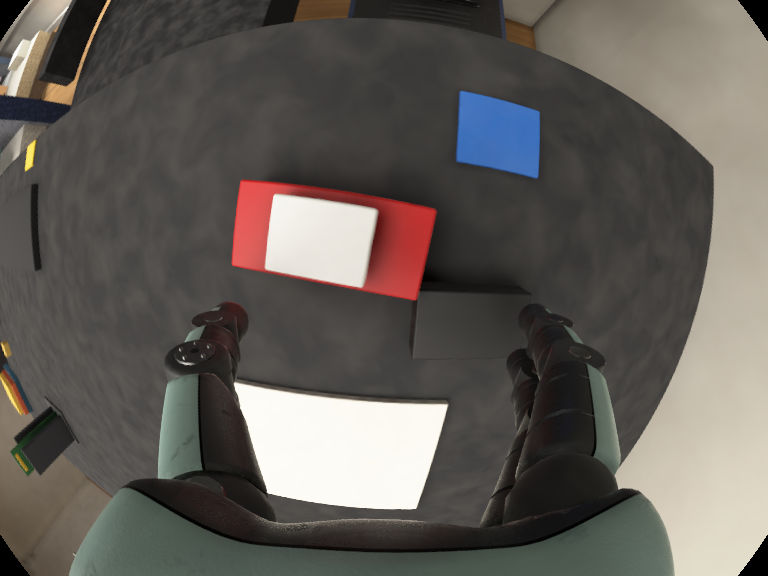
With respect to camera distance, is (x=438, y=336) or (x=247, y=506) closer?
(x=247, y=506)

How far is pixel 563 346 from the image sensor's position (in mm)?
87

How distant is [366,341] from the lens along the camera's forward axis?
22.3 cm

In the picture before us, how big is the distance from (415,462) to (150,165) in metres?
0.408

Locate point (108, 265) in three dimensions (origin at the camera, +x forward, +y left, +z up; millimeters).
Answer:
(203, 319, 26)

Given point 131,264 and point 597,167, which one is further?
point 131,264

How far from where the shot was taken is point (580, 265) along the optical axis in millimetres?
205

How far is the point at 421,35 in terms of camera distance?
0.154m

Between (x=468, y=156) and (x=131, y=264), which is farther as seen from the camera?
(x=131, y=264)

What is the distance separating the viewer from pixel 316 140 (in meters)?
0.180

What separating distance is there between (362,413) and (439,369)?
0.081 metres

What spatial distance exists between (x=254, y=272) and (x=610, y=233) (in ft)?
1.062

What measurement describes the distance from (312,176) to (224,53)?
0.160 meters

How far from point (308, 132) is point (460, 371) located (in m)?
0.234

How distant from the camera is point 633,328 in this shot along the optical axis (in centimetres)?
22.3

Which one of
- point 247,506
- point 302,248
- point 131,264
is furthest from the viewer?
point 131,264

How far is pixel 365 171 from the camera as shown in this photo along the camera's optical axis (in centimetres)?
18.7

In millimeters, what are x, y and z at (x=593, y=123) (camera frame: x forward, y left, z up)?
(168, -193, 151)

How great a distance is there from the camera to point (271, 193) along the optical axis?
157 millimetres

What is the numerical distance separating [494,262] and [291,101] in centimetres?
20.4

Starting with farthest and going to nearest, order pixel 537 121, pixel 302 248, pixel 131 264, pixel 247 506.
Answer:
pixel 131 264 → pixel 537 121 → pixel 302 248 → pixel 247 506

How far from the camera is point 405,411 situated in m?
0.233

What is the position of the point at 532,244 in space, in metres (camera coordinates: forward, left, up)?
(0.200, -0.121, 0.036)
